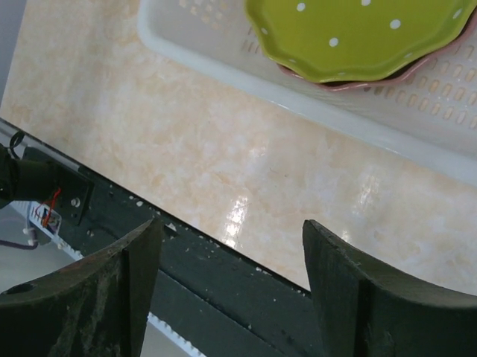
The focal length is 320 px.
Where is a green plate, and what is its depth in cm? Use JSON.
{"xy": [341, 40], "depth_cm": 26.8}
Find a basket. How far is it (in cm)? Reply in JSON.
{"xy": [464, 119], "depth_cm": 24.3}
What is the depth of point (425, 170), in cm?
25.7
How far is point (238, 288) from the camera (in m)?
0.335
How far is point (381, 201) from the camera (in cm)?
27.3
